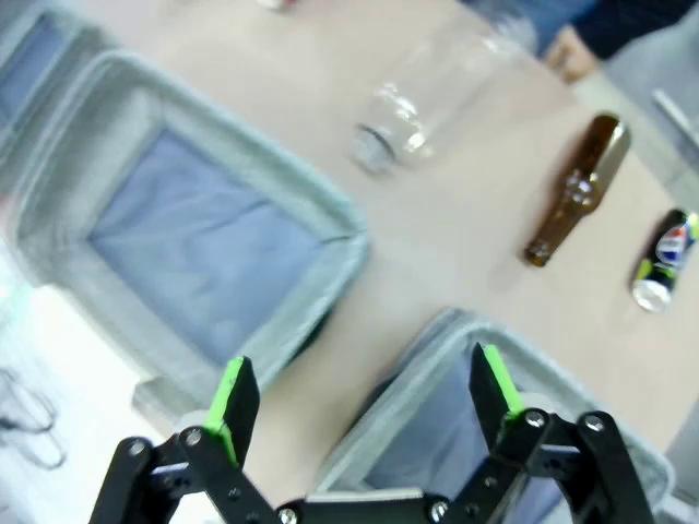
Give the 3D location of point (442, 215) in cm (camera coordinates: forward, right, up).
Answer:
(37.1, 8.9, 5.1)

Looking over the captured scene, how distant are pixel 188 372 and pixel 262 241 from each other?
142 millimetres

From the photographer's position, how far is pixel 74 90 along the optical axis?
267 millimetres

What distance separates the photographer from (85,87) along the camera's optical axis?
0.892 ft

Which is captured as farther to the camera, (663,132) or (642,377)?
(663,132)

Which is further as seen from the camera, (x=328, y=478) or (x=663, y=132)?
(x=663, y=132)

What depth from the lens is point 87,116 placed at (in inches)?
11.78

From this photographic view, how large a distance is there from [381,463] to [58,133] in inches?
17.03

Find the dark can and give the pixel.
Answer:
[662, 262]

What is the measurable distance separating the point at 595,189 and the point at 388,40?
10.52 inches

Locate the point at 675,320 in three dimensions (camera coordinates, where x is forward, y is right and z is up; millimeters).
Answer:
(362, 395, -62)

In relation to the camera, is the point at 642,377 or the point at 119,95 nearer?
the point at 119,95

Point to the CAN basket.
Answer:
[448,321]

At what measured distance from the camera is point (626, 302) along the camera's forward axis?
364 mm

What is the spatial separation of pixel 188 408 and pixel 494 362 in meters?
0.28

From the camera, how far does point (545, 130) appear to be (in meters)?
0.38

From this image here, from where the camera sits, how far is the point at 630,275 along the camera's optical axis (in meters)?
0.37

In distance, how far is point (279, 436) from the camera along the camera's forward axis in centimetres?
35.5

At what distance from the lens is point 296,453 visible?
353 mm
